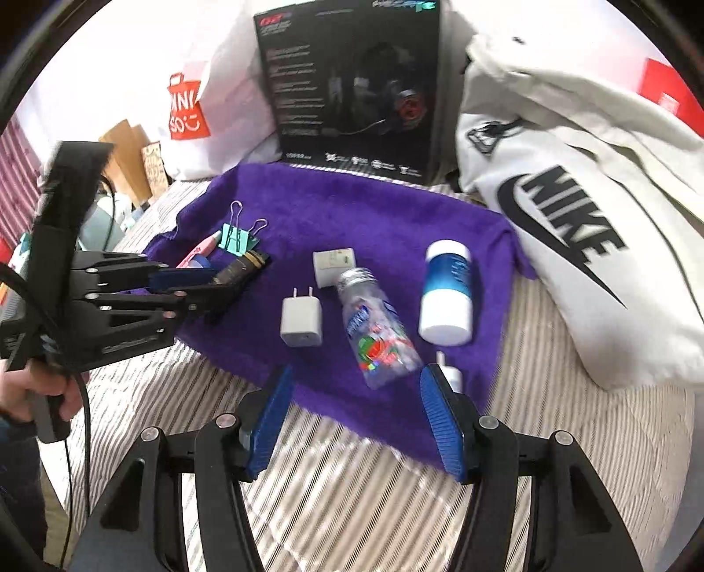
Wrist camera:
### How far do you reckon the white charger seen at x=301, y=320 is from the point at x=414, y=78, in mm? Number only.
249

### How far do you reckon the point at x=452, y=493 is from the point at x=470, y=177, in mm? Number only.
282

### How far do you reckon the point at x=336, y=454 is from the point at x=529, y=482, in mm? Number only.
143

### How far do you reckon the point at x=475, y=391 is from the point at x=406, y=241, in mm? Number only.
151

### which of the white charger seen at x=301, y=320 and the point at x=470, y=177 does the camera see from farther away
point at x=470, y=177

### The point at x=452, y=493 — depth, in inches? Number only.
5.4

